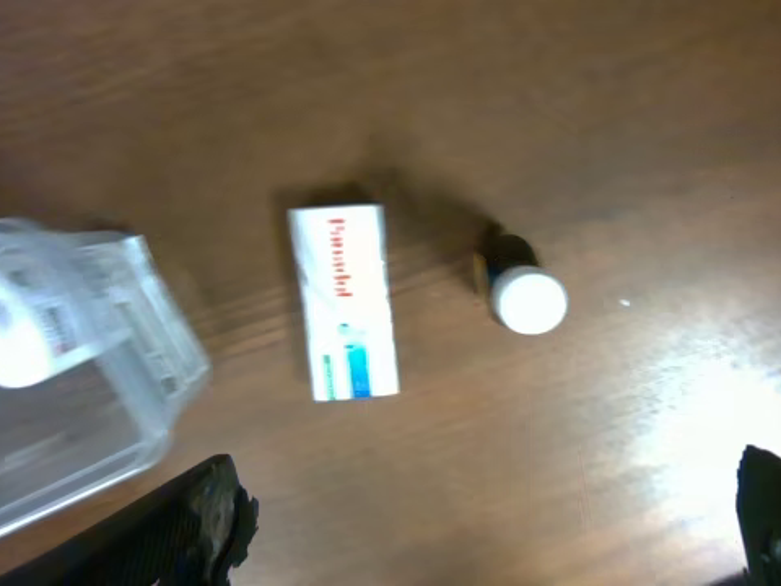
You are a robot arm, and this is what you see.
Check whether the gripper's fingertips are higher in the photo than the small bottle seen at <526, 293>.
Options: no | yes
no
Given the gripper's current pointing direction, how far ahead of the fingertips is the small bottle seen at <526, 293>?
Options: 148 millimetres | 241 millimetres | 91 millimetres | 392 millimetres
148 millimetres
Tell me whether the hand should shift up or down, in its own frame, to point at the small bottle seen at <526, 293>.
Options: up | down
down
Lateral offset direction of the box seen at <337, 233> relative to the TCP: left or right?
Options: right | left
left
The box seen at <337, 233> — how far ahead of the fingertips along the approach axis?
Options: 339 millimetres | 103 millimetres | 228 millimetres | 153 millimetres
228 millimetres
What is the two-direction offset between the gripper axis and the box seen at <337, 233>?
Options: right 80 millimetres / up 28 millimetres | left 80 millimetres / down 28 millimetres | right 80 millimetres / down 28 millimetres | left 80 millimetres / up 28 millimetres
left 80 millimetres / down 28 millimetres
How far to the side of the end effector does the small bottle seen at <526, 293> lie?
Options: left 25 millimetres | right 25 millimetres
right 25 millimetres
